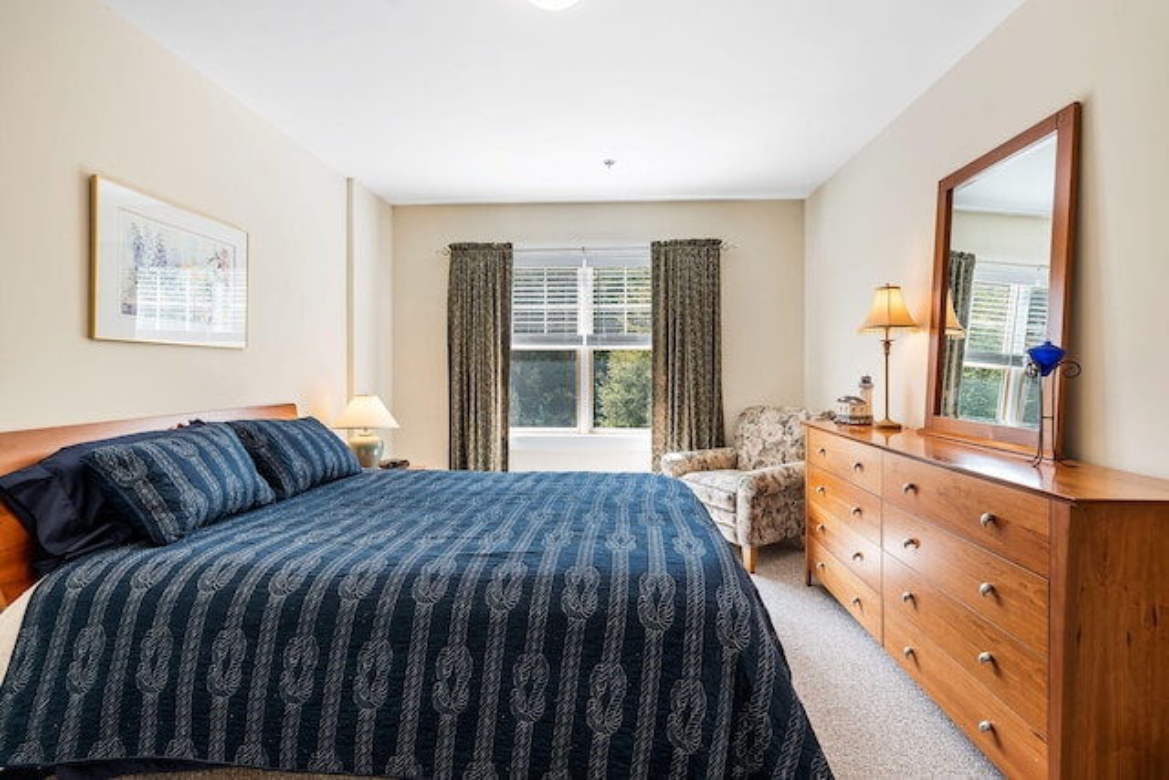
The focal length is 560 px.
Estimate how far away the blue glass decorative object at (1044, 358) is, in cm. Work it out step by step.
Edge pixels: (1035, 370), (1062, 347)
Real span ≈ 10.9 cm
Span in pixels = √((1062 - 1035)² + (370 - 347)²) = 35 px
Depth = focal length · real span / span in pixels = 560 · 10.9 / 35 = 174.4 cm
